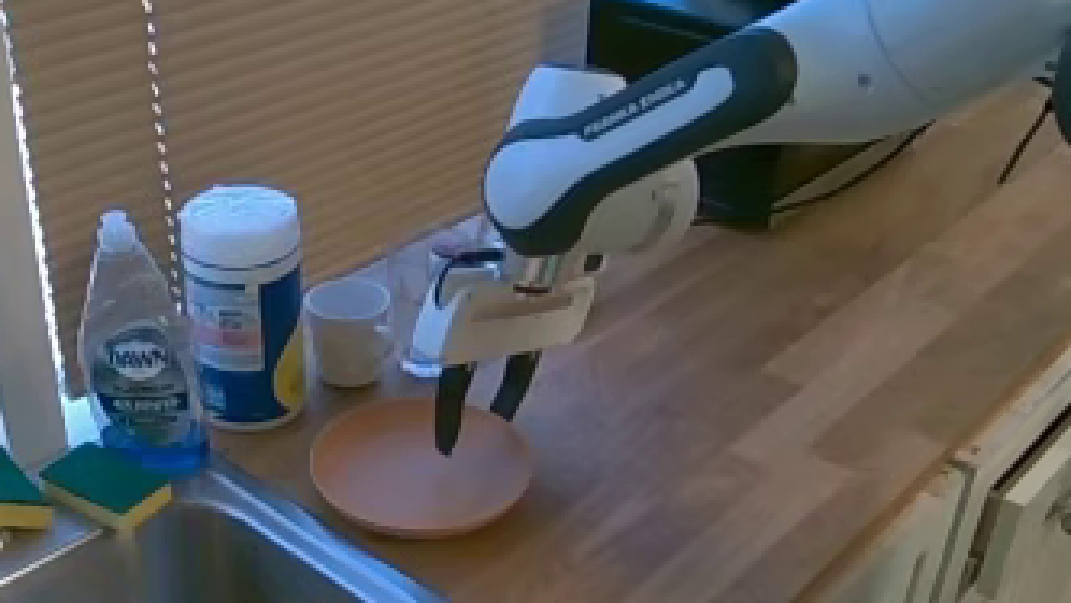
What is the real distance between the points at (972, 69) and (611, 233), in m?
0.269
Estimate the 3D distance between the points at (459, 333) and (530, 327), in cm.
9.6
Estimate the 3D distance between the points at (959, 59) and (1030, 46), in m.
0.037
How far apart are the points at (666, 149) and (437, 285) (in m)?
0.246
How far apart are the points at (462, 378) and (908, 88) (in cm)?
43.9
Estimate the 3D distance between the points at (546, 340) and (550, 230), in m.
0.249
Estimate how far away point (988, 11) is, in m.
0.738
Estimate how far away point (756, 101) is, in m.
0.812
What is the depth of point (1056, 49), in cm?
75.2
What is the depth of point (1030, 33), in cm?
73.9
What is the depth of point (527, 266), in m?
1.064
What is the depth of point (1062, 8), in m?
0.725
